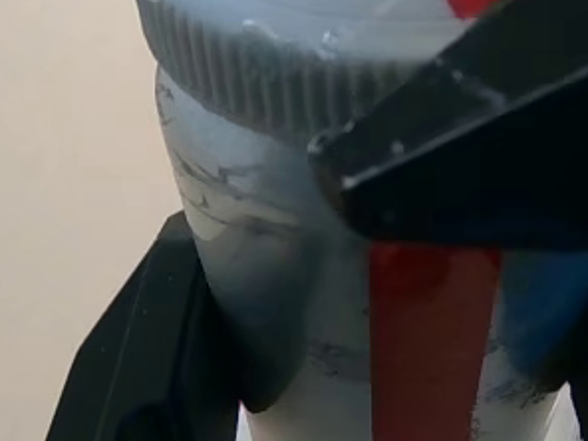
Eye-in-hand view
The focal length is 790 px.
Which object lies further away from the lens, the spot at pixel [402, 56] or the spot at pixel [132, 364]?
The spot at pixel [132, 364].
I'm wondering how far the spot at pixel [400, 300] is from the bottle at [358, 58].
Approximately 3cm.
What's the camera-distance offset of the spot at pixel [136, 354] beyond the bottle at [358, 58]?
Approximately 3cm.
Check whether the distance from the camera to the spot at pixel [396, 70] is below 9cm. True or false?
True.
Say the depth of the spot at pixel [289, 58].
Approximately 6cm.
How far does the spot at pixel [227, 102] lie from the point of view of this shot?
Approximately 7cm.
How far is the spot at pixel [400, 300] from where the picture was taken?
Approximately 8cm.
